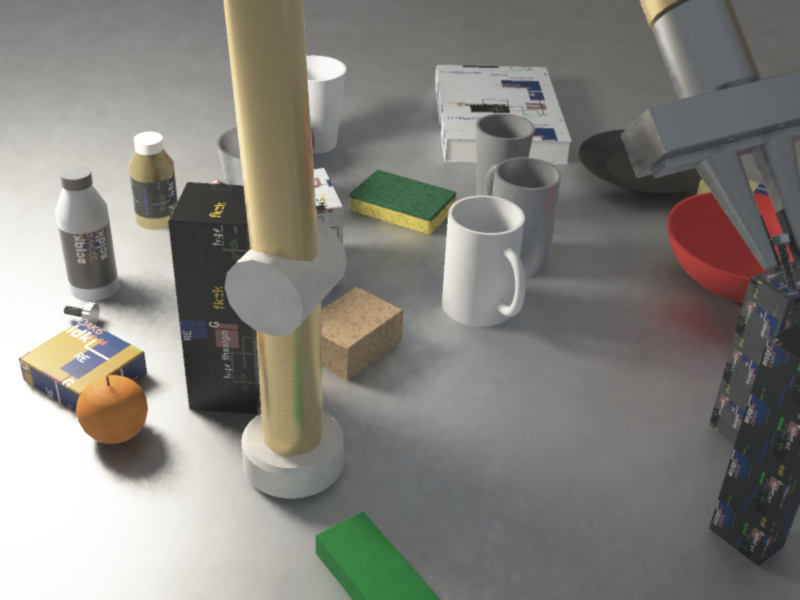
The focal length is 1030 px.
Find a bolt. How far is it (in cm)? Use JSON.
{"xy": [785, 261], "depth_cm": 60.3}
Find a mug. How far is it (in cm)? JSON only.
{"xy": [483, 261], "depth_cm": 101.5}
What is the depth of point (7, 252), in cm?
114.1
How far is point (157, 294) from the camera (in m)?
1.087
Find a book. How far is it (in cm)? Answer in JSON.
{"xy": [494, 95], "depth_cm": 144.2}
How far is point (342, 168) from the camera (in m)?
1.325
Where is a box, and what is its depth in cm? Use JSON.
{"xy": [79, 361], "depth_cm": 95.0}
